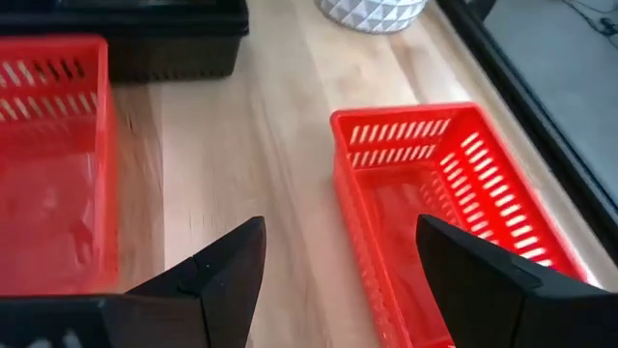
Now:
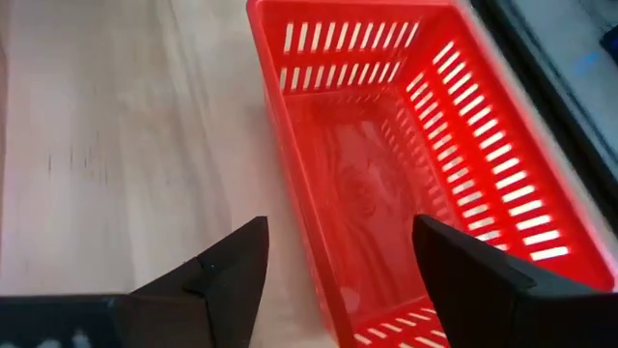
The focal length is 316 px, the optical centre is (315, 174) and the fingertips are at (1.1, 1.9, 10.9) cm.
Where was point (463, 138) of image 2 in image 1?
[482, 198]
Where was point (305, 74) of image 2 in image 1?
[363, 156]
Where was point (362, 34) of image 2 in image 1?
[407, 129]
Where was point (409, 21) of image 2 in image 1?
[443, 118]
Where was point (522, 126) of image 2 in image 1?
[527, 191]
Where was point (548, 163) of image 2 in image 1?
[547, 220]
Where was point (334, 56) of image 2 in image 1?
[386, 144]
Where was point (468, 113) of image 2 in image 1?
[486, 179]
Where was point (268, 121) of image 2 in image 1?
[336, 189]
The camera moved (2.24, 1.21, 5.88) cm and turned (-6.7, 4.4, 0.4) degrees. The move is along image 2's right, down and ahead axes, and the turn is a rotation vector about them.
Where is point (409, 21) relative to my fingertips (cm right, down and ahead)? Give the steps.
Same point in image 1: (443, 118)
Lens distortion: small
Without the rotation = (443, 118) rotated by (6.7, -4.4, -0.4) degrees = (418, 80)
Disparity in y = 80 − 21 = 59 px
Pixels from centre = 80 − 174 = -94 px
Depth = (focal length × move down − pixels from centre × move ahead) / disparity = (316 × 1.21 − (-94) × 5.88) / 59 = (382.36 − (-552.72)) / 59 = 935.08 / 59 = 15.8 cm
Right of the camera = (x − centre x) × depth / focal length = (409 − 315) × 15.8 / 316 = 4.7 cm
Down from the camera = (y − centre y) × depth / focal length = (21 − 174) × 15.8 / 316 = -7.7 cm
From the fingertips = (right, down, depth) − fingertips = (4.7, -7.7, 15.8) − (1.1, 1.9, 10.9) = (3.6, -9.6, 4.9) cm
If I closed now, would that point be between the fingertips? no
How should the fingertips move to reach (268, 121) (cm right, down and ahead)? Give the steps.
Same point in image 1: (336, 189)
Lens distortion: small
Without the rotation = (336, 189) rotated by (6.7, -4.4, -0.4) degrees = (312, 152)
Disparity in x = 312 − 268 = 44 px
Pixels from centre = 312 − 315 = -3 px
Depth = (focal length × move right − pixels from centre × move ahead) / disparity = (316 × 2.24 − (-3) × 5.88) / 44 = (707.84 − (-17.64)) / 44 = 725.48 / 44 = 16.5 cm
Right of the camera = (x − centre x) × depth / focal length = (268 − 315) × 16.5 / 316 = -2.5 cm
Down from the camera = (y − centre y) × depth / focal length = (121 − 174) × 16.5 / 316 = -2.8 cm
From the fingertips = (right, down, depth) − fingertips = (-2.5, -2.8, 16.5) − (1.1, 1.9, 10.9) = (-3.6, -4.7, 5.6) cm
If I closed now, would that point be between the fingertips? no
